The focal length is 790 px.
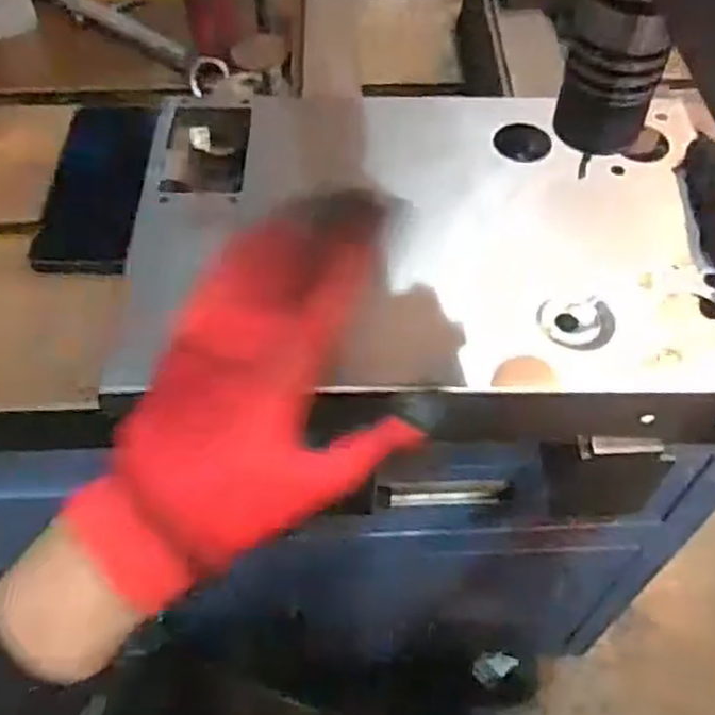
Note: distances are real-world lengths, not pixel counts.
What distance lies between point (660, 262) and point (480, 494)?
283 millimetres

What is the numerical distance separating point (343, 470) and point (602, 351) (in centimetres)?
14.9

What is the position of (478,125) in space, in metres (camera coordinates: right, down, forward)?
(0.068, -0.130, 0.438)

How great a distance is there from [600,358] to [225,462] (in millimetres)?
186

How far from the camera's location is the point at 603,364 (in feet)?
1.18

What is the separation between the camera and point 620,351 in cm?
36.2

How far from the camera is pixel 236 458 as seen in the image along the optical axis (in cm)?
26.8

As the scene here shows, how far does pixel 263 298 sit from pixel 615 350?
0.17 m

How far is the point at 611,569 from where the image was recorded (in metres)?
0.97

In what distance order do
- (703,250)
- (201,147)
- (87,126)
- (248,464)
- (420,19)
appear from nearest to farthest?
(248,464), (703,250), (201,147), (87,126), (420,19)

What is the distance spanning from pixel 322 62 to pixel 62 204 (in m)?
0.21

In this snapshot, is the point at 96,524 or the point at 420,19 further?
the point at 420,19

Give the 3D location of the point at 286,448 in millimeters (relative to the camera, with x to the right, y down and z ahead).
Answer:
(-25, 32, 275)

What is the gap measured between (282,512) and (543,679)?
945mm

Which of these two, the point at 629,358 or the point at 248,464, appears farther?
the point at 629,358

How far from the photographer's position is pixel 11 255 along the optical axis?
21.68 inches

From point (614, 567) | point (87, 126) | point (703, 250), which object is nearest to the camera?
point (703, 250)

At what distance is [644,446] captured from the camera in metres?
0.38

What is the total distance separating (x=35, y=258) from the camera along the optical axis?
544mm

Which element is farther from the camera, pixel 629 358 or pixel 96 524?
pixel 629 358

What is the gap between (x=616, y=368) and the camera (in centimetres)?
35.8

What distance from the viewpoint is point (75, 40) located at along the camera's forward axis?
0.69 metres

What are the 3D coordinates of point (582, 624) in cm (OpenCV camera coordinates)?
(28.1, 33.3, 98.5)
